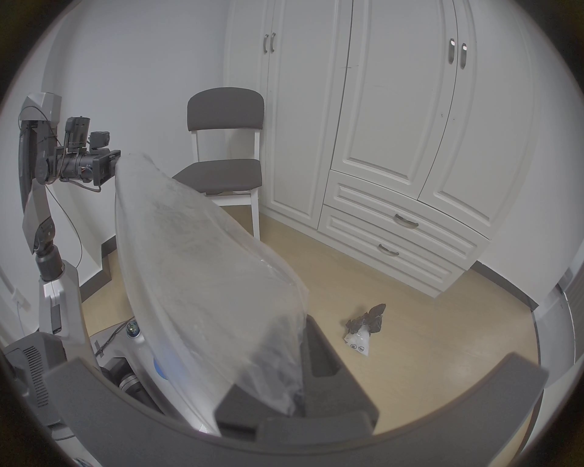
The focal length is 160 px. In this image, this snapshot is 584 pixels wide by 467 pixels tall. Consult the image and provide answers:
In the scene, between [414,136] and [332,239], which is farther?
[332,239]

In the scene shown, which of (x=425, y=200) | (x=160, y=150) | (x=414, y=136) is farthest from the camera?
(x=160, y=150)

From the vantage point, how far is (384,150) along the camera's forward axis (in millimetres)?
516

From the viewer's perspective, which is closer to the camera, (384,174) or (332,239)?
(384,174)

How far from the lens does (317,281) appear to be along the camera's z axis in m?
0.738

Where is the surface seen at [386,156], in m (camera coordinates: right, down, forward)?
(0.368, -0.302, 0.520)

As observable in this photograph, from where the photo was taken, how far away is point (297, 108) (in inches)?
23.87

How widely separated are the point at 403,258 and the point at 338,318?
1.420 ft

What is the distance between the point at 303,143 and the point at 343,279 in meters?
0.696

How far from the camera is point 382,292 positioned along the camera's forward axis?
0.704 metres

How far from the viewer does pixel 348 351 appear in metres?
0.491

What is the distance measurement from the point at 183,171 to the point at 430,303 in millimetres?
1404

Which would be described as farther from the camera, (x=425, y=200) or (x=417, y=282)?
(x=417, y=282)

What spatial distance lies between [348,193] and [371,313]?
514 millimetres

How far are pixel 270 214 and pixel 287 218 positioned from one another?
0.458ft

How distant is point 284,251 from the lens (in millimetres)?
878

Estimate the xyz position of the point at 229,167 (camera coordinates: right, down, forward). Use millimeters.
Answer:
(-277, -293, 636)

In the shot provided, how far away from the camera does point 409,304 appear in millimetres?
648

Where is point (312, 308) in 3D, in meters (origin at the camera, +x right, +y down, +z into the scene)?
(0.089, 0.315, 0.632)

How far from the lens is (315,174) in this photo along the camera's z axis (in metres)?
0.745

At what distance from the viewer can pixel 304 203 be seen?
0.872 meters

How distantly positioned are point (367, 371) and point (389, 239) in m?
0.570

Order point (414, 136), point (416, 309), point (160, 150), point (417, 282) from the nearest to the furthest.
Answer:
point (414, 136) → point (416, 309) → point (417, 282) → point (160, 150)
